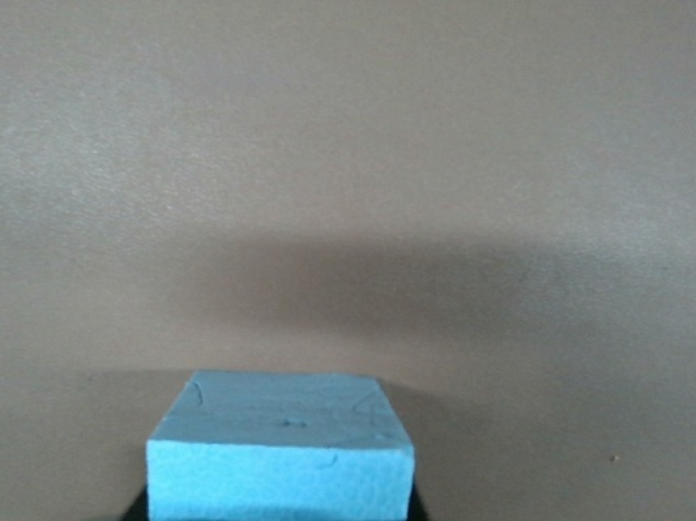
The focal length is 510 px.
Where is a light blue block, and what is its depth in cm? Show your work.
Location: (281, 473)
Endpoints: (149, 498), (408, 498)
Size in pixels = 408 - 149 = 259 px
Real size: about 5.9 cm
Distance = focal length * real size / size in pixels = 510 * 5.9 / 259 = 11.6 cm
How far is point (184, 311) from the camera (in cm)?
16.3
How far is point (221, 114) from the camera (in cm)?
15.3
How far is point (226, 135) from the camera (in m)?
0.154
